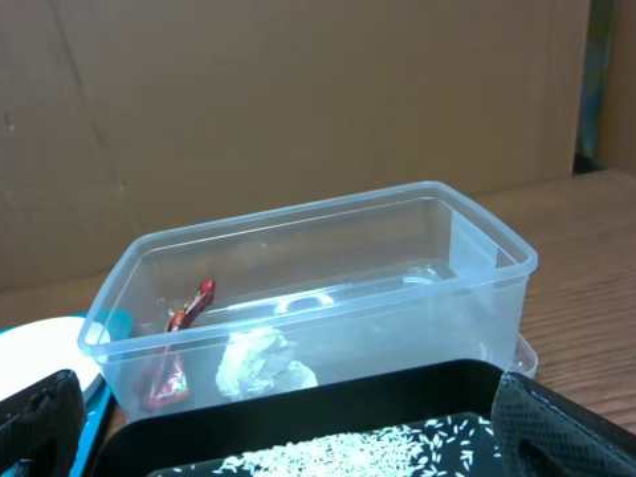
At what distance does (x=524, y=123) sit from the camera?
64.0 cm

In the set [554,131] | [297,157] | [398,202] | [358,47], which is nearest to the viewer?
[398,202]

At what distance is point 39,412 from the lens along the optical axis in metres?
0.07

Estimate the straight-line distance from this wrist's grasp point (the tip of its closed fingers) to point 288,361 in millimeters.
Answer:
212

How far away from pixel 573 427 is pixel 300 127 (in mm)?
543

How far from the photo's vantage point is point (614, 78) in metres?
0.64

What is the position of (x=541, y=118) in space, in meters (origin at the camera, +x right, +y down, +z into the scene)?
(0.320, -0.173, 0.641)

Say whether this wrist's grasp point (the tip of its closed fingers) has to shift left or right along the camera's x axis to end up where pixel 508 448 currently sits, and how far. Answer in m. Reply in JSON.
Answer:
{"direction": "right", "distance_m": 0.047}

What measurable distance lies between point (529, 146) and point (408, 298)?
1.588 feet

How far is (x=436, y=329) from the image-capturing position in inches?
12.06

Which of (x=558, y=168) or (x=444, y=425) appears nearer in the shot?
(x=444, y=425)

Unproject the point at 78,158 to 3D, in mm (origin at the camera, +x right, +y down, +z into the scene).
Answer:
(-315, -105, 540)

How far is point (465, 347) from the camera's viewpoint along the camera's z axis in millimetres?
319

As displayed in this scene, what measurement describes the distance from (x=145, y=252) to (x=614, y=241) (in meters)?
0.50

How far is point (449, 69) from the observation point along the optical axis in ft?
1.92

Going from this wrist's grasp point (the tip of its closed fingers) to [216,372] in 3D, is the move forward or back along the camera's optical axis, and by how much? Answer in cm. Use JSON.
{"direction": "forward", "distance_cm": 19.8}

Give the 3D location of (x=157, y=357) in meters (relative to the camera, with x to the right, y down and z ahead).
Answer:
(-0.107, 0.079, 0.277)

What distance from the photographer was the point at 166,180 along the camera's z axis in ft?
1.89

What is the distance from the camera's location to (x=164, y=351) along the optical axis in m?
0.28

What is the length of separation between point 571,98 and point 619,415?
0.49 m

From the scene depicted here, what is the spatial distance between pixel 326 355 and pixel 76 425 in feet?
0.74

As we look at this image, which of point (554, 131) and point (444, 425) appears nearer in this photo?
point (444, 425)

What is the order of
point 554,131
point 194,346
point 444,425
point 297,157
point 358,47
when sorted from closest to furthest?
point 194,346, point 444,425, point 358,47, point 297,157, point 554,131

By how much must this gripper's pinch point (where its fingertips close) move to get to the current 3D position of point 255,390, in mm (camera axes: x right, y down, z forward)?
(-38, 74, 209)

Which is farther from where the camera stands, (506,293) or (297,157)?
(297,157)

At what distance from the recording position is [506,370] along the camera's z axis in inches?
12.89

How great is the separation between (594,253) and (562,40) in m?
0.31
